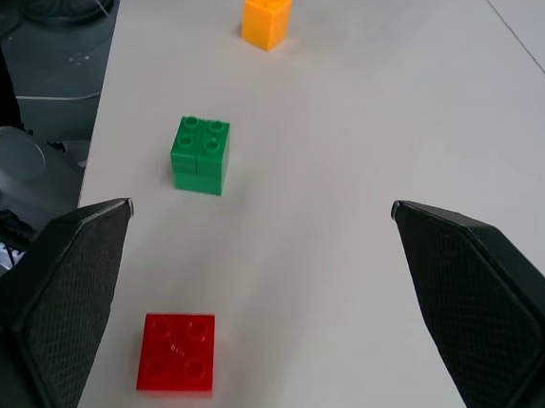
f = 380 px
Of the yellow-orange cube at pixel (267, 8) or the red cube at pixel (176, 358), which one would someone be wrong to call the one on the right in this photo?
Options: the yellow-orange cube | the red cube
the red cube

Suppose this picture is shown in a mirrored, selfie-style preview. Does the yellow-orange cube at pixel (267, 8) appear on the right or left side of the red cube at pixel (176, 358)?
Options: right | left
left

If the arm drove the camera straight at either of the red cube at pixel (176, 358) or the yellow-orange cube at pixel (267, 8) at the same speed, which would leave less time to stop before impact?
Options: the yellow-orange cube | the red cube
the red cube

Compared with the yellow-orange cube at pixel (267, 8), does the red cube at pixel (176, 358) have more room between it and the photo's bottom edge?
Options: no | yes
no

